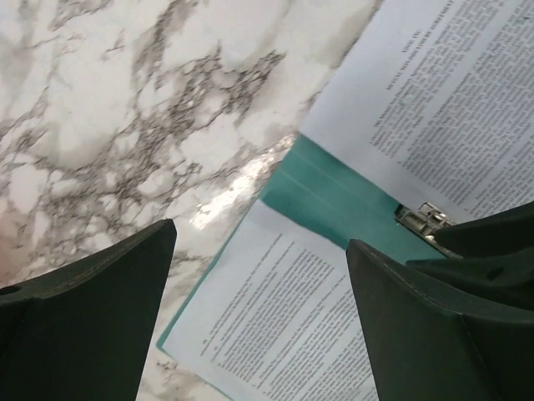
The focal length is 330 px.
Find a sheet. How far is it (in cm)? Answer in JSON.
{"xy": [268, 329], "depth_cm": 32.5}
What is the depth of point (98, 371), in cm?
8.8
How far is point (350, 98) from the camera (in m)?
0.271
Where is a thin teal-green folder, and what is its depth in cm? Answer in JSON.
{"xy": [312, 188], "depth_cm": 29.1}
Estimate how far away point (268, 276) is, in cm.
31.3
